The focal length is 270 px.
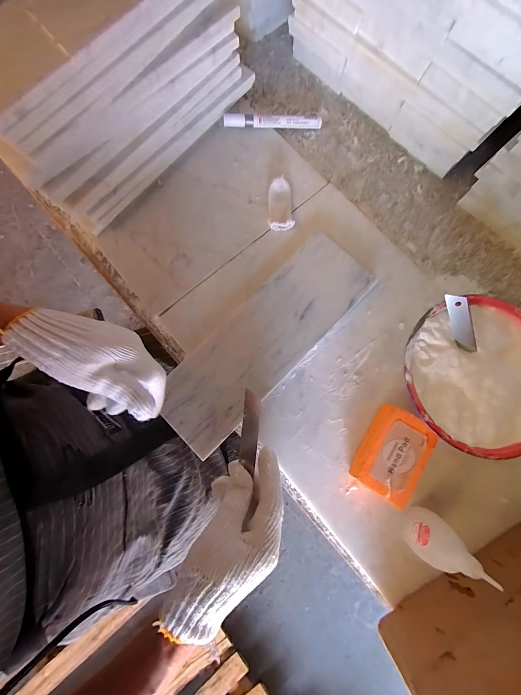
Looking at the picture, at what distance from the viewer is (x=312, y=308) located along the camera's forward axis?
0.34 m

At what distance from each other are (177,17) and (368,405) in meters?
0.47

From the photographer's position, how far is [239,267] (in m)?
0.36

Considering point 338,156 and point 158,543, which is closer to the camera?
point 158,543

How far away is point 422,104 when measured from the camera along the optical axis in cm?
34.0

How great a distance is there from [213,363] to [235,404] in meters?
0.06

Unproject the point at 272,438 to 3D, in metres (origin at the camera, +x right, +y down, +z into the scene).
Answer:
(0.015, 0.107, 0.321)

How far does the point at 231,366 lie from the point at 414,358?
204 millimetres

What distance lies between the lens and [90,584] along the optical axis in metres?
0.27

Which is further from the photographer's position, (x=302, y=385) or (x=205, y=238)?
(x=205, y=238)

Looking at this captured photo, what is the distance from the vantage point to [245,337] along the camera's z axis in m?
0.33

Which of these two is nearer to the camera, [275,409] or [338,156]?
[275,409]

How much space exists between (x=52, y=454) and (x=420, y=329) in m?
0.41

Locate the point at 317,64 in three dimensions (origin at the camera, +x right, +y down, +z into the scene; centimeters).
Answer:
(8.5, -42.7, 40.9)

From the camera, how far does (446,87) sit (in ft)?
1.03

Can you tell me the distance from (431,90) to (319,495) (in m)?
0.50

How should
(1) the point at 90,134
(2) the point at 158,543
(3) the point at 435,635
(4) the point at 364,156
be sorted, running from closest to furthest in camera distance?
(3) the point at 435,635, (1) the point at 90,134, (2) the point at 158,543, (4) the point at 364,156

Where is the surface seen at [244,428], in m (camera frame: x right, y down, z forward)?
(-0.016, 0.081, 0.270)

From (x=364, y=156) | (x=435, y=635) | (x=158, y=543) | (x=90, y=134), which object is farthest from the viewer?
(x=364, y=156)

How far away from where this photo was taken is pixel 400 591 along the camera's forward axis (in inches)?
11.68

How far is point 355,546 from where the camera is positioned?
0.998ft

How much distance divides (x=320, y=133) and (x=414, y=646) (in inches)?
24.34

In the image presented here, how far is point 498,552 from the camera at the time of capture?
0.29m
